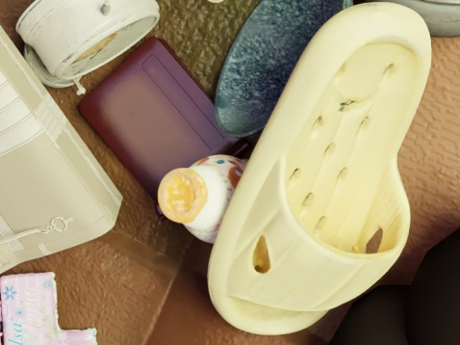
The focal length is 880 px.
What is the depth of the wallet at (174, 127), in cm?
68.5
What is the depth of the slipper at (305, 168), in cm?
55.2
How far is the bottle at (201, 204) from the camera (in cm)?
61.6
